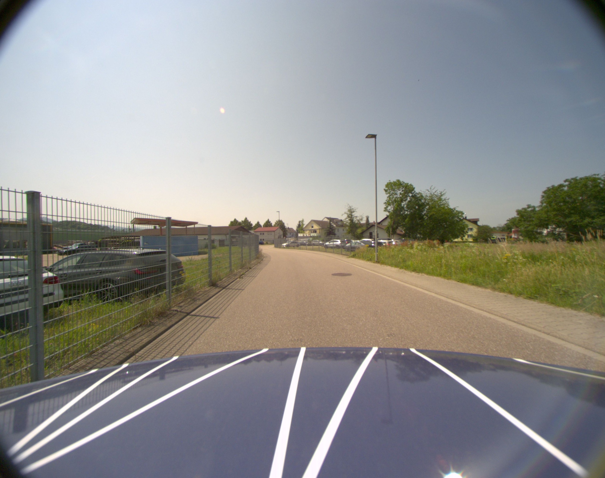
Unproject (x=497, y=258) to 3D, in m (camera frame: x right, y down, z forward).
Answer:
(6.06, 0.53, 6.65)

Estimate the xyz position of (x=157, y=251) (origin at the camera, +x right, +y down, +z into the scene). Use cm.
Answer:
(-1763, 123, 2559)

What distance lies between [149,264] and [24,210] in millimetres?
2120

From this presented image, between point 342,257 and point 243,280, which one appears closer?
point 243,280

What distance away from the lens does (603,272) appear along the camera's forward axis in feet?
14.7

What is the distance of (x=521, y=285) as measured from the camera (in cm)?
513

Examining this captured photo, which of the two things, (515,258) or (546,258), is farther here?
(515,258)

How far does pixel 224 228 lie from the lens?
72.9m

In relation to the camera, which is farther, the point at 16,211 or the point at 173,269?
the point at 173,269

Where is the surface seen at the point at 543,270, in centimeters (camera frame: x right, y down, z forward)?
(635, 77, 563)

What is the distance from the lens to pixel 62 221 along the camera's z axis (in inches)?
103

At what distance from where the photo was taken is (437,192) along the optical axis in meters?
49.6

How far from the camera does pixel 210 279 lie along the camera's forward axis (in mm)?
7318

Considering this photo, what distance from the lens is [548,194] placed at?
3550 centimetres

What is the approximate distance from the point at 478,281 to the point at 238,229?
7193 cm

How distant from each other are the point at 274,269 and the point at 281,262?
3614 mm

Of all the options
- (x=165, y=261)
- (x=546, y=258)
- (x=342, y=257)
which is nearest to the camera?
(x=165, y=261)

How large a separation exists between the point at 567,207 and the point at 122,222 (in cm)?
5319

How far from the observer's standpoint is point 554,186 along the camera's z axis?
35028 millimetres

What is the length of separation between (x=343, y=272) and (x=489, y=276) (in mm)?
5634

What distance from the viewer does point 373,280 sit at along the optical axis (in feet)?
26.9

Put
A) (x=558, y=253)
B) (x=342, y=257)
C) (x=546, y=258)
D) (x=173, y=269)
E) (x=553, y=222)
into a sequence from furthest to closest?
1. (x=553, y=222)
2. (x=342, y=257)
3. (x=546, y=258)
4. (x=558, y=253)
5. (x=173, y=269)

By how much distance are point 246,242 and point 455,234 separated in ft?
171
